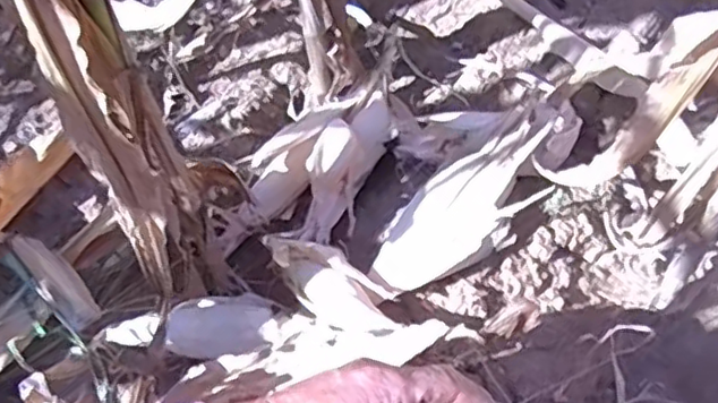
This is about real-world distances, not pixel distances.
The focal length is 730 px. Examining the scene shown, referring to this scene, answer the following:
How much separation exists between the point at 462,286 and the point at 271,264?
24.6 centimetres

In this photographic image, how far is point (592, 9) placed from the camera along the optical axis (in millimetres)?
1117

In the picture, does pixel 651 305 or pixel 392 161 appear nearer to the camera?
pixel 651 305

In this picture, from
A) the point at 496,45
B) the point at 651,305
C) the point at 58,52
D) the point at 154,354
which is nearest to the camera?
the point at 58,52

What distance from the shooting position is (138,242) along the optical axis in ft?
2.38

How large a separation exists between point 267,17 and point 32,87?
1.209ft

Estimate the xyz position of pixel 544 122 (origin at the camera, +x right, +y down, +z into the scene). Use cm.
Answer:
(22.2, -9.4, 87.5)

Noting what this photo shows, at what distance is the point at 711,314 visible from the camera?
34.79 inches

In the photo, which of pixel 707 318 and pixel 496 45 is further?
pixel 496 45

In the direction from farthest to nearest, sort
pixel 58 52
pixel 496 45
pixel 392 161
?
pixel 496 45 → pixel 392 161 → pixel 58 52

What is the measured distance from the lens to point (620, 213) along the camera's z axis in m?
0.93

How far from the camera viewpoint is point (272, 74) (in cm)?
111.5

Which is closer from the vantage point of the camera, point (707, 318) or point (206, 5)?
point (707, 318)

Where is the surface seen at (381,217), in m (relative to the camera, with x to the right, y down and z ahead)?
(0.030, 0.022, 0.981)

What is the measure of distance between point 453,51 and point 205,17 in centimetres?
39.7

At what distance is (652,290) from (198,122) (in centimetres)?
64.4

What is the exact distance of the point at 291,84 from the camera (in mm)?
1105

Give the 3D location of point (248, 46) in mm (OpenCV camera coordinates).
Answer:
(-172, -241, 1139)

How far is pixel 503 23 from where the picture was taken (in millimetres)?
1122

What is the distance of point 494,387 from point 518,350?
57 millimetres

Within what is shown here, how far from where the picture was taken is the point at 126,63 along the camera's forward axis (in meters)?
0.61

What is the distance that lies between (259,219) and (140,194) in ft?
1.02

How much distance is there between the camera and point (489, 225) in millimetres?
835
